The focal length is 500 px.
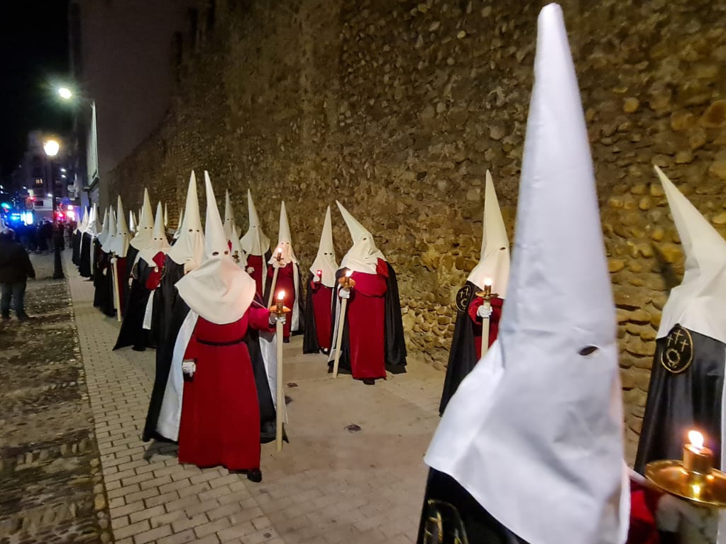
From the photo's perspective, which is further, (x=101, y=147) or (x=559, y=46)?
(x=101, y=147)

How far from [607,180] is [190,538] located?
4528 millimetres

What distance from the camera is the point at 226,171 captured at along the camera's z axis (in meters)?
13.3

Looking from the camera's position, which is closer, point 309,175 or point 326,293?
point 326,293

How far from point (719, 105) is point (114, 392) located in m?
6.46

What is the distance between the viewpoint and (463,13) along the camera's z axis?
6.23 m

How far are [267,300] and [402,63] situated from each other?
4219mm

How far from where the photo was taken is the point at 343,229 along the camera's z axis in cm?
848

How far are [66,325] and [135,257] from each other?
7.24 feet

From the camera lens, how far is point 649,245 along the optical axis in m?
4.64

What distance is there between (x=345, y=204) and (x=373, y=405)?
153 inches

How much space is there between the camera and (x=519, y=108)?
5.69m

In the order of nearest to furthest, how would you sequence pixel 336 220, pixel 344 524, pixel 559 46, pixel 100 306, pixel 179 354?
pixel 559 46
pixel 344 524
pixel 179 354
pixel 336 220
pixel 100 306

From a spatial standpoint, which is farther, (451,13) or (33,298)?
(33,298)

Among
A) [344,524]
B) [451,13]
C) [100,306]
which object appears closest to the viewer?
[344,524]

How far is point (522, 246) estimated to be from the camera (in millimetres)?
1427

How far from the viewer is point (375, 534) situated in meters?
3.33

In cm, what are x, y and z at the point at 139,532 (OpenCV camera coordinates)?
(-150, 174, 320)

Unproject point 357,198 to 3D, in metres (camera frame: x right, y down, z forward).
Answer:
(-0.13, -1.20, 8.18)

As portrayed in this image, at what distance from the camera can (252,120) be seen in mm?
11684

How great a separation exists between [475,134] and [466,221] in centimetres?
104

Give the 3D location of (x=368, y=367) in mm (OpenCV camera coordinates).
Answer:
(40, 1213, 6425)

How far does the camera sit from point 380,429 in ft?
16.3
